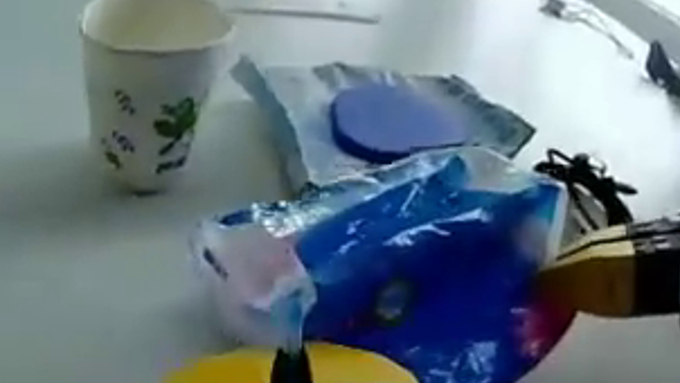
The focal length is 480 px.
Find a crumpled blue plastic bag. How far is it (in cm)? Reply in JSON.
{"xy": [410, 282], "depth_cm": 14.5}
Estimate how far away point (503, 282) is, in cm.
16.5
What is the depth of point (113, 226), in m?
0.205
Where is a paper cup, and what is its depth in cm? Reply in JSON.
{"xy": [142, 84], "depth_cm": 18.2}
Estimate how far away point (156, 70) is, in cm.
18.0
